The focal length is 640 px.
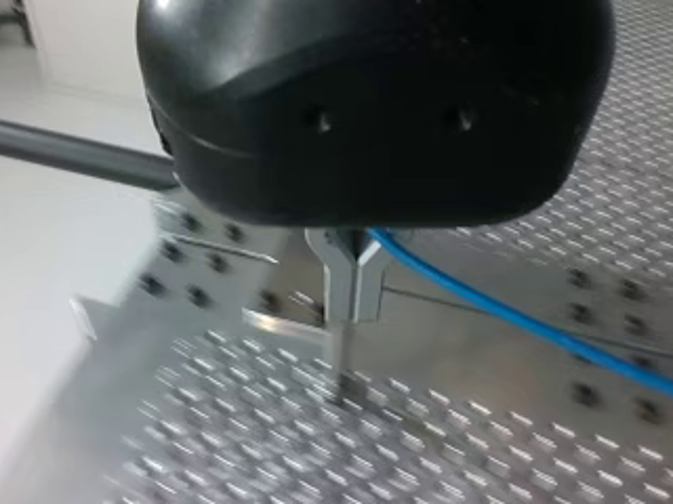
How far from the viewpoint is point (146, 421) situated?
304mm

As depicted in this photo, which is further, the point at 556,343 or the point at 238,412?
the point at 556,343

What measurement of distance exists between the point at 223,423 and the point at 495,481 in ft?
0.424

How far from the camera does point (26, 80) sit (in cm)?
191.0

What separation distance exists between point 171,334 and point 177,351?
0.012 m

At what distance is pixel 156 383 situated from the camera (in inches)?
12.64

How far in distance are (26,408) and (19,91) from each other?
3.689 ft

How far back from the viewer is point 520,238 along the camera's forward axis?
43.2 cm

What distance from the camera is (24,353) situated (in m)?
1.218

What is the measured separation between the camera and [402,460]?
0.300 meters

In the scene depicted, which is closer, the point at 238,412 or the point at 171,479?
the point at 171,479

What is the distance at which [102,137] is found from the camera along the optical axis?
5.651 feet

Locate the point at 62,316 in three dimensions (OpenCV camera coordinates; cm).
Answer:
(-56.8, 13.3, 129.6)

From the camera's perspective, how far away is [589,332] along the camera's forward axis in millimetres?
371

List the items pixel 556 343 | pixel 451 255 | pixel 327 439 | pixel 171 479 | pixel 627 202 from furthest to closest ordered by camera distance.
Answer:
pixel 627 202 → pixel 451 255 → pixel 556 343 → pixel 327 439 → pixel 171 479

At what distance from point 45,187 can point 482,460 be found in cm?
153.8

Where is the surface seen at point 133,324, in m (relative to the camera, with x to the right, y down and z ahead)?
(-0.113, 0.040, 0.349)
